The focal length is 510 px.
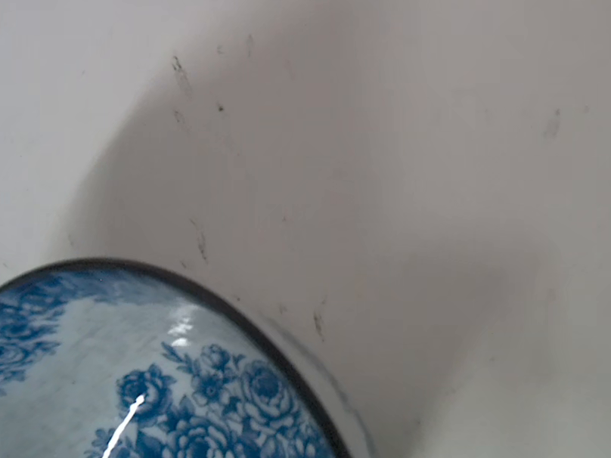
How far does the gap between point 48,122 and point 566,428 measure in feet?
0.615

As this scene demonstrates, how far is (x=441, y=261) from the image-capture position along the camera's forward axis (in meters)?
0.125

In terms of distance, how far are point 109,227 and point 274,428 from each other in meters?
0.087

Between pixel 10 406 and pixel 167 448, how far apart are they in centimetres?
3.9

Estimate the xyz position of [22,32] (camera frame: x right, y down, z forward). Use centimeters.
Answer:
(-10.0, -6.6, 20.3)

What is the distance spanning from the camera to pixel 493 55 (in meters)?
0.123

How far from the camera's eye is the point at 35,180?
0.195 meters

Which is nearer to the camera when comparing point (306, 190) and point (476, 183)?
point (476, 183)

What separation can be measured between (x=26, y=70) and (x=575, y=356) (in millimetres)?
201

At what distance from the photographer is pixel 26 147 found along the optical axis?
0.198 m

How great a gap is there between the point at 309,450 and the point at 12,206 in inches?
5.54

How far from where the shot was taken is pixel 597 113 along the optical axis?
0.111 metres

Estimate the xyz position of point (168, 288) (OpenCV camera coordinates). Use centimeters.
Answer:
(-2.4, 1.0, 9.8)

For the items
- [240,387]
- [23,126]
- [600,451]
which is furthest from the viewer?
[23,126]

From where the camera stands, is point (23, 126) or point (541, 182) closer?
point (541, 182)

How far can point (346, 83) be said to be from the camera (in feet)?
0.462

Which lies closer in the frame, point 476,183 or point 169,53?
point 476,183

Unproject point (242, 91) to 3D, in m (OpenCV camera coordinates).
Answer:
(-0.017, -0.038, 0.157)

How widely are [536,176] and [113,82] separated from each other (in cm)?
13.8

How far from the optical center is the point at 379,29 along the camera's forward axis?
13.8cm

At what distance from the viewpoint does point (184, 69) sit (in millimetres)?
167

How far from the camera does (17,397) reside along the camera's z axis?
0.129m

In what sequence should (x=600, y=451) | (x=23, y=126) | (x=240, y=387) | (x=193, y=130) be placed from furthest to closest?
(x=23, y=126) > (x=193, y=130) > (x=240, y=387) > (x=600, y=451)
